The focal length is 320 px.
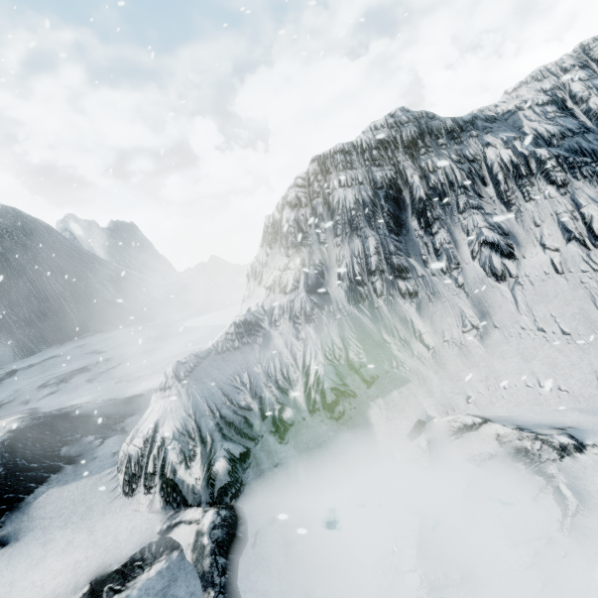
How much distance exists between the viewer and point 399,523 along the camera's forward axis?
293cm

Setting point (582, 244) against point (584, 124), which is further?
point (584, 124)

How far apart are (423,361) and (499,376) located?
990mm

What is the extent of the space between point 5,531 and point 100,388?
5377mm

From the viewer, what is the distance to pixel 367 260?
631cm

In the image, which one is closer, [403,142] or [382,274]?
[382,274]

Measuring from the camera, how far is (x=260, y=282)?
7.44 m

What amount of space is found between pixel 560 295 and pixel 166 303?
87.5 feet

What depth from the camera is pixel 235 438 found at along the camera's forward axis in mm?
4119

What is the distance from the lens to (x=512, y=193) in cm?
631

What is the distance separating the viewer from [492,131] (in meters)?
7.59

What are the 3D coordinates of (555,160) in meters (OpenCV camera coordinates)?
(4.99, -2.70, 6.16)

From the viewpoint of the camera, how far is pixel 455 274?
5.88m

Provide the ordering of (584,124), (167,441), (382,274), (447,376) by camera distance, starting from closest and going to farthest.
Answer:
(167,441), (447,376), (382,274), (584,124)

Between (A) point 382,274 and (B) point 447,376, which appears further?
(A) point 382,274

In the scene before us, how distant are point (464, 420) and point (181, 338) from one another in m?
12.0

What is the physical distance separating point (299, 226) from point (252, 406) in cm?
415

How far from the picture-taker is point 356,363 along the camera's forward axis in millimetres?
4995

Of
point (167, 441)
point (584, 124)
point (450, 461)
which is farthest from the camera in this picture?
point (584, 124)

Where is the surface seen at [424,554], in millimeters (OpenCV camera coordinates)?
(1019, 2069, 2572)

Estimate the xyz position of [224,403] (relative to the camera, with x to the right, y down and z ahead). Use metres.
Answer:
(-1.06, 1.49, 4.54)

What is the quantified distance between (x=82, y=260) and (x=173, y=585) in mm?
27603

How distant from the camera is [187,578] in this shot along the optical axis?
8.79 feet
